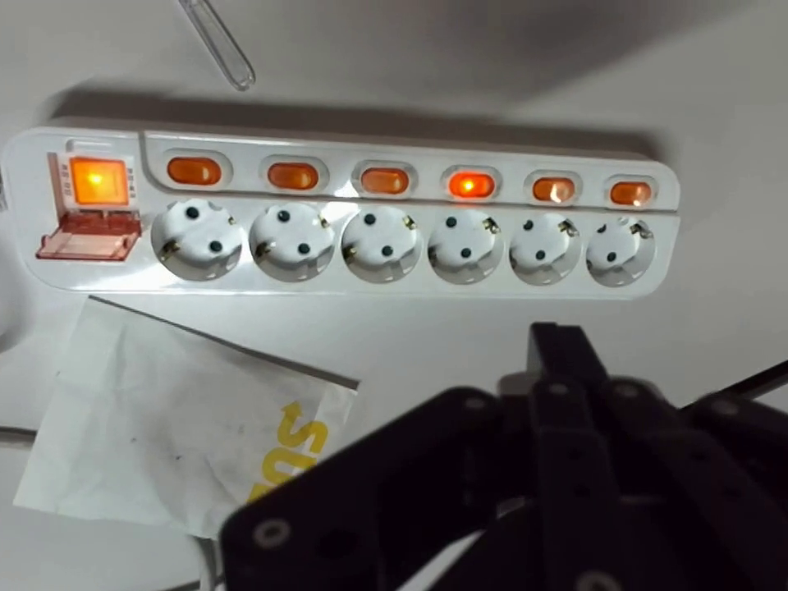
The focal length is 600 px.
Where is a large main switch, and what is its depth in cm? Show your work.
Location: (99, 180)
Opposite edges: (99, 158), (99, 208)
Apparent size = 208 - 158 = 50 px
True size ~ 2.1 cm
Distance from the camera = focal length * true size / apparent size = 600 * 2.1 / 50 = 25.2 cm
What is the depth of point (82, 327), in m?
0.318
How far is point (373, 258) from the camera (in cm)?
31.0
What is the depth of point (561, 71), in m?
0.312
